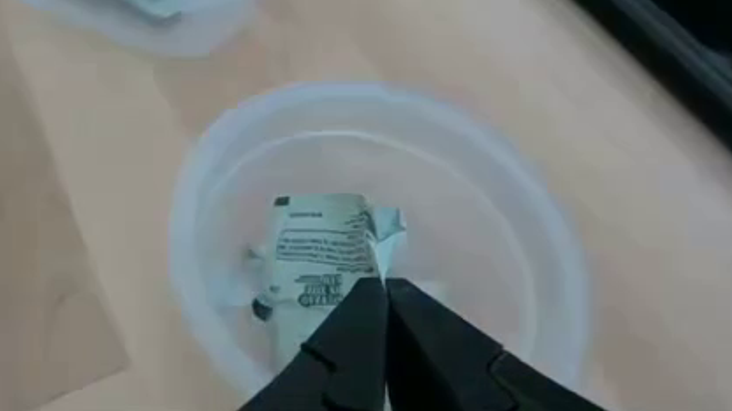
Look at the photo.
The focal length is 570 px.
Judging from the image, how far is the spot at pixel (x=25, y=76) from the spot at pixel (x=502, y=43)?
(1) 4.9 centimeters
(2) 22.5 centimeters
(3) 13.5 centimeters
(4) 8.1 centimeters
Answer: (2)
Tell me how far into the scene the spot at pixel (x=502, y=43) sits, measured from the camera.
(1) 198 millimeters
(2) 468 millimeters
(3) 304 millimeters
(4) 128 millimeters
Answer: (3)
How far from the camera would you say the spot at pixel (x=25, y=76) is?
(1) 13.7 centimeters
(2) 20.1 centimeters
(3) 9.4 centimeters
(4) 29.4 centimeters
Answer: (2)
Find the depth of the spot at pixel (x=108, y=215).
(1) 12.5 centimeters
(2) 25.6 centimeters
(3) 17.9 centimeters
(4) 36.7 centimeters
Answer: (3)
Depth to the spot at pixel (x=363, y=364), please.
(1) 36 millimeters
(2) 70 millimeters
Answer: (2)
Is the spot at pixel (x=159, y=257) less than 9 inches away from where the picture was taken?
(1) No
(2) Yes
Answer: (2)
